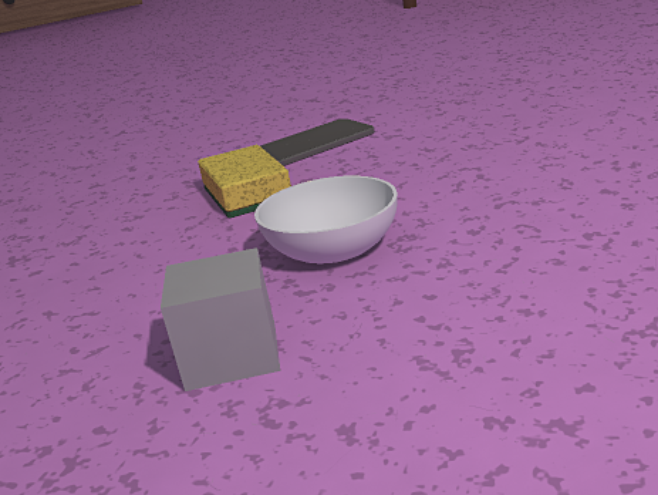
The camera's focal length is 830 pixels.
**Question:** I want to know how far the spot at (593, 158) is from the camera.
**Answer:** about 781 millimeters

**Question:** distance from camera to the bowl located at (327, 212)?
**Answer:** about 724 millimeters

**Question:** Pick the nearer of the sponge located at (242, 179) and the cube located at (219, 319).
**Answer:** the cube

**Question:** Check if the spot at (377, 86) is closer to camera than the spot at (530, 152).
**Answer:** nope

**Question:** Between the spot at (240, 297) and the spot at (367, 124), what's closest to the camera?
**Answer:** the spot at (240, 297)

